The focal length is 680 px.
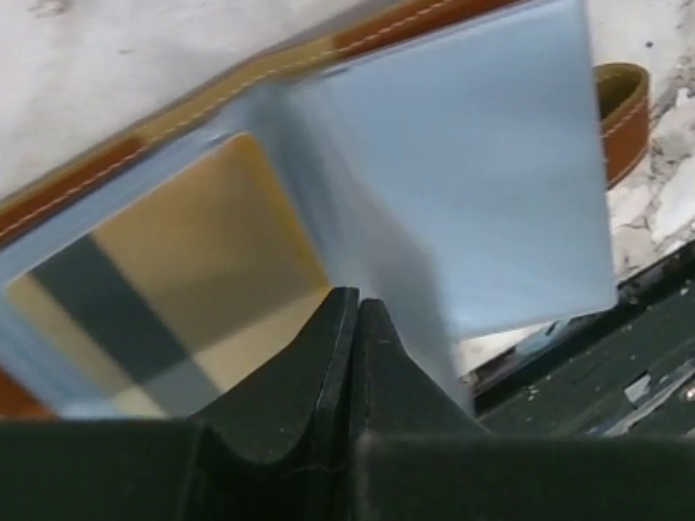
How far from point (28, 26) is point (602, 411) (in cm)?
28.2

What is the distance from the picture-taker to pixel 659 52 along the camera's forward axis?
20.0 centimetres

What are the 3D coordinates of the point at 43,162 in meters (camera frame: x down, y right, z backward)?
(-0.018, -0.056, -0.126)

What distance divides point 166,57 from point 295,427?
8.1 centimetres

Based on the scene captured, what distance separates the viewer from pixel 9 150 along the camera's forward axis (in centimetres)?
12.2

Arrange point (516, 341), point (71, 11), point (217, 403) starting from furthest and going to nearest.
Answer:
point (516, 341)
point (71, 11)
point (217, 403)

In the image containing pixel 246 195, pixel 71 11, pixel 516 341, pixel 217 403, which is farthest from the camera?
pixel 516 341

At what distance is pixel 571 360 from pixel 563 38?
0.173m

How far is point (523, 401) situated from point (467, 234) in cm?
13.3

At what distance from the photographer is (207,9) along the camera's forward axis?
0.415 ft

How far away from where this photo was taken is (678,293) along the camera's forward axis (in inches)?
11.53

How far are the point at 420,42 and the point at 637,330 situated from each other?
20.8 centimetres

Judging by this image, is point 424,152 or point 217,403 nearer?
point 217,403

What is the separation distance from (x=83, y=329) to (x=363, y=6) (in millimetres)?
88

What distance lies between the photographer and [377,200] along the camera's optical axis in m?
0.148

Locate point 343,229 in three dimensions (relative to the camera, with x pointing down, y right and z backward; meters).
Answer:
(-0.007, -0.001, -0.149)

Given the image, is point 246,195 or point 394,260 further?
point 394,260

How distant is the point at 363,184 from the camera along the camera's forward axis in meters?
0.145

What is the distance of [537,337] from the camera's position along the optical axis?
266 mm

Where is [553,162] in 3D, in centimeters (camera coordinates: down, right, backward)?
(-2.2, 4.7, -15.0)

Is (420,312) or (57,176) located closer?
(57,176)

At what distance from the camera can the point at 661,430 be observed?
1.136 ft

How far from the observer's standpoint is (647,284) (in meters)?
0.281
